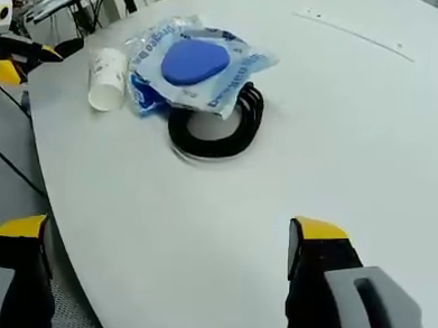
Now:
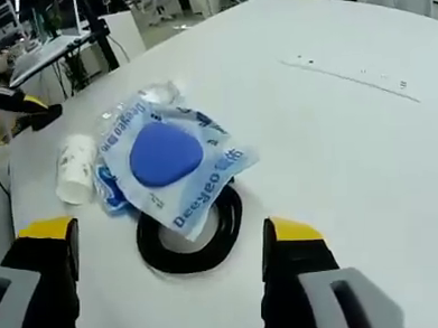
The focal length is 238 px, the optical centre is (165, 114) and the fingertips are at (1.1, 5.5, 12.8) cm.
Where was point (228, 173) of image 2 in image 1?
[253, 68]
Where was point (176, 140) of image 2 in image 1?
[205, 49]
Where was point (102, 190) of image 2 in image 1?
[134, 93]
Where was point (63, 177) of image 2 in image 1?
[96, 82]
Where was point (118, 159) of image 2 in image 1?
[149, 69]
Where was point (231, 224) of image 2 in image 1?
[252, 122]
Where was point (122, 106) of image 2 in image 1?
[153, 29]
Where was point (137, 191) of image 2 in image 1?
[169, 90]
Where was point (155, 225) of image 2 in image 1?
[185, 117]
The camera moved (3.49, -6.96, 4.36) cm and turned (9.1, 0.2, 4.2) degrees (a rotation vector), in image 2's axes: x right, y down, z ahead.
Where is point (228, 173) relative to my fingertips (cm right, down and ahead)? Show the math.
Same point in image 1: (253, 68)
Lens distortion: too large to triangulate
Depth by eye: about 19.6 cm
Right of the camera: about 5.5 cm
Down from the camera: about 5.1 cm
Offset = (right, down, depth) - fingertips = (5.5, 5.1, 19.6) - (1.1, 5.5, 12.8) = (4.4, -0.4, 6.8) cm
Would the fingertips close on that exact spot? no
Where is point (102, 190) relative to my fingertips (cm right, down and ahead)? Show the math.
Same point in image 1: (134, 93)
Lens distortion: too large to triangulate
Depth by eye: about 28.3 cm
Right of the camera: about -8.0 cm
Down from the camera: about 9.7 cm
Offset = (right, down, depth) - fingertips = (-8.0, 9.7, 28.3) - (1.1, 5.5, 12.8) = (-9.1, 4.2, 15.5) cm
Would the fingertips close on that exact spot? no
